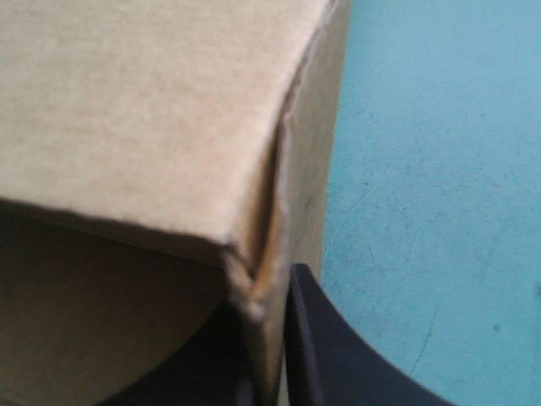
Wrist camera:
Question: Estimate the distance between the camera and pixel <337, 347>. Reply in plain English.
Answer: From the lens, pixel <337, 347> is about 0.078m away.

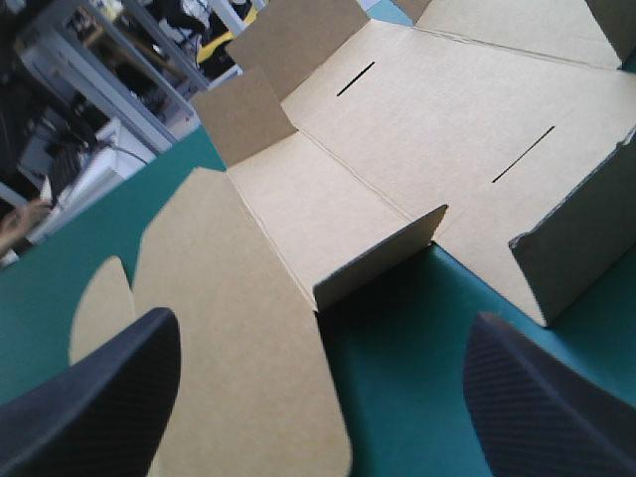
Question: Estimate the distance between the camera and pixel <628, 149>. Reply in plain English.
Answer: From the lens, pixel <628, 149> is about 0.201m away.

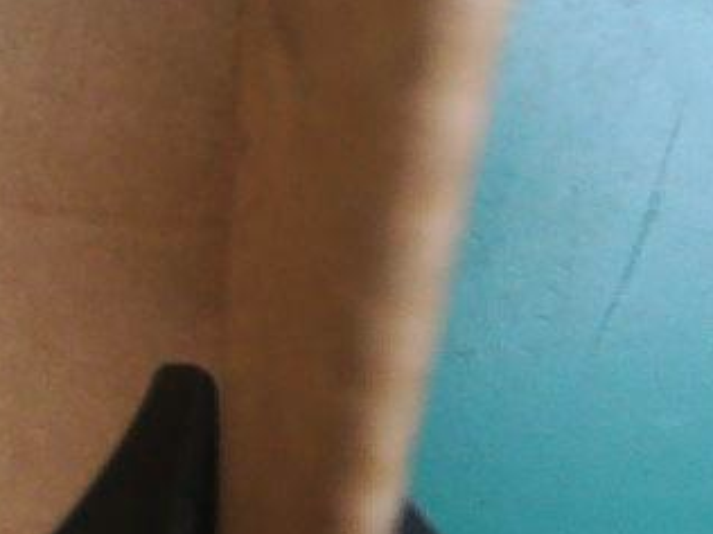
Question: Estimate the distance between the camera and pixel <219, 10>. Reply in plain English.
Answer: From the lens, pixel <219, 10> is about 0.162m away.

